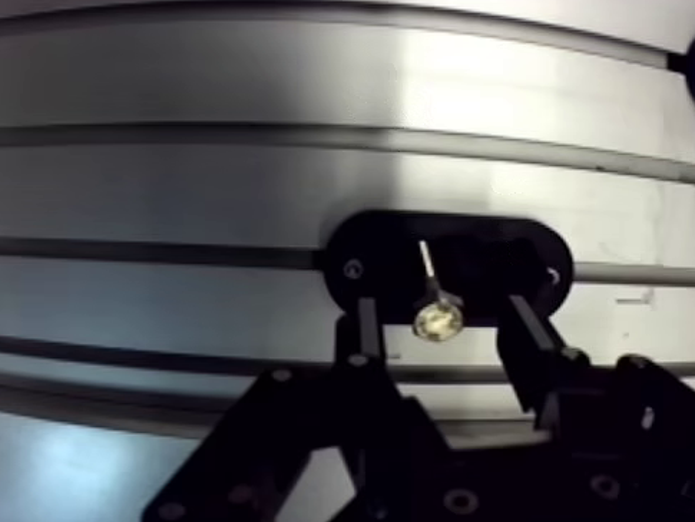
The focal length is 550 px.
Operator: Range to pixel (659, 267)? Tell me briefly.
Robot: I'd say 23.5 centimetres.
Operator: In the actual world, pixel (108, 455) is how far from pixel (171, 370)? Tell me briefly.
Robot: approx 5.5 centimetres
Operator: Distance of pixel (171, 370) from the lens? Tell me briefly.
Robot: That's 23.6 centimetres.
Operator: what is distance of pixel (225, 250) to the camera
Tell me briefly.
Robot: Its depth is about 22.7 centimetres.
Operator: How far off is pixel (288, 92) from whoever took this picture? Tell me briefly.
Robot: The camera is 20.5 centimetres from pixel (288, 92).
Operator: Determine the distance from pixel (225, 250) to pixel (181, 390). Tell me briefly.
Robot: 6.9 centimetres
